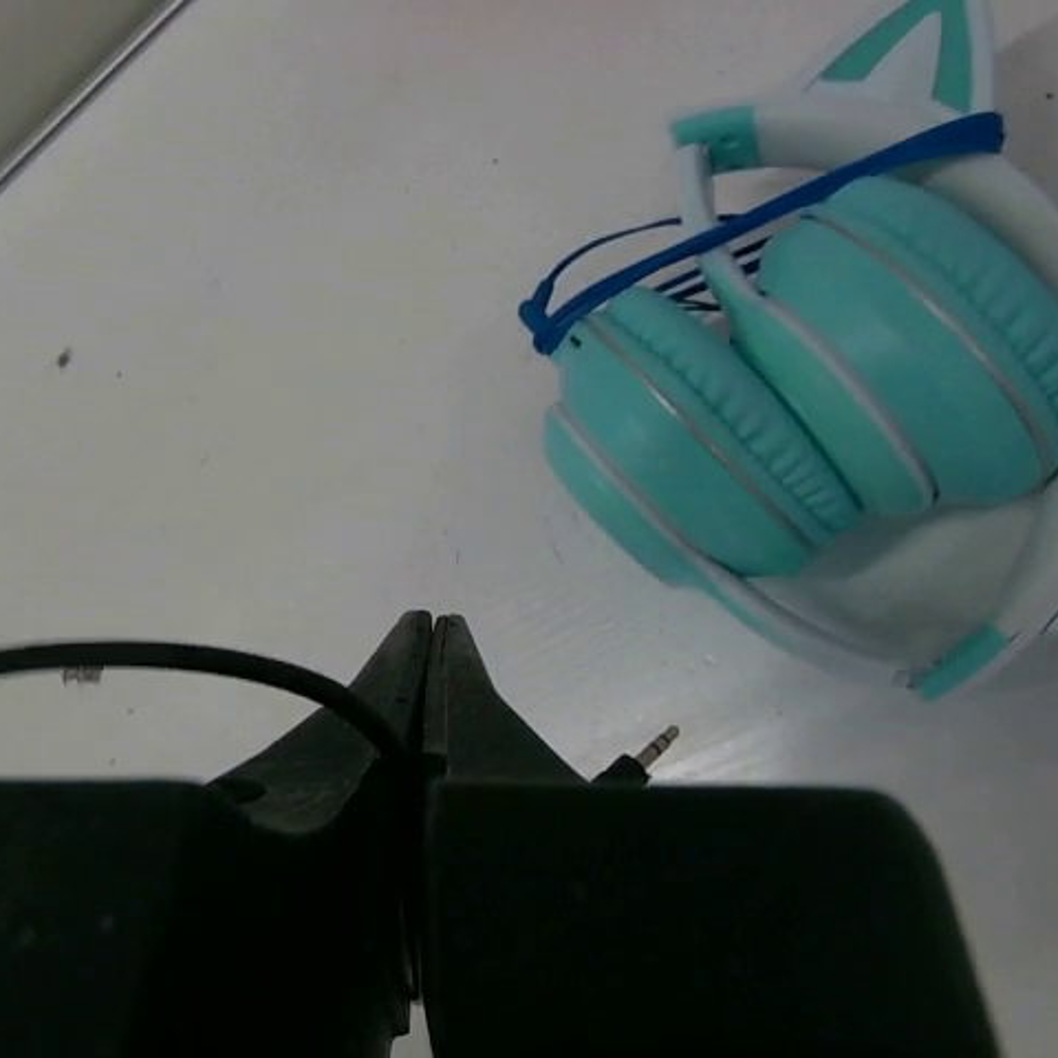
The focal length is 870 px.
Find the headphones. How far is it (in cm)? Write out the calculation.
Pixel: (884, 364)
Edge pixels: (685, 583), (1025, 178)
Apparent size = sqrt((1025 - 685)**2 + (583 - 178)**2) = 529 px
Physical size ~ 12.3 cm
Distance from the camera = focal length * physical size / apparent size = 870 * 12.3 / 529 = 20.2 cm
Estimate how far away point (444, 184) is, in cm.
34.8
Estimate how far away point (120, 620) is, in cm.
39.7
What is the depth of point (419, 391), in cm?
33.5
